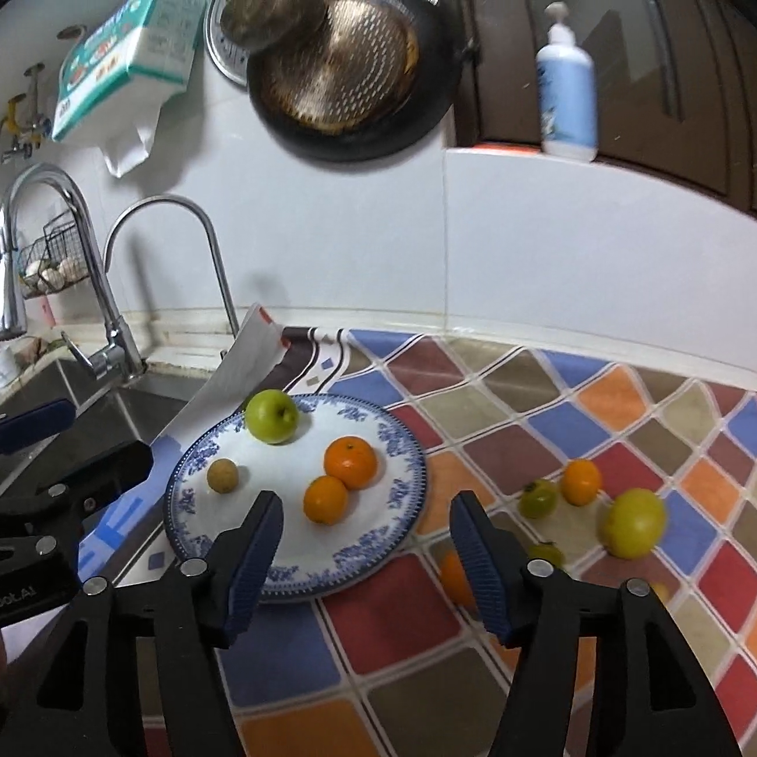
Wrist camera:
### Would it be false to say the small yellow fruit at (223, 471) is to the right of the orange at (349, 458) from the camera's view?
yes

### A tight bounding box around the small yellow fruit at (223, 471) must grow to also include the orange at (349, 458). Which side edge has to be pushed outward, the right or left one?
right

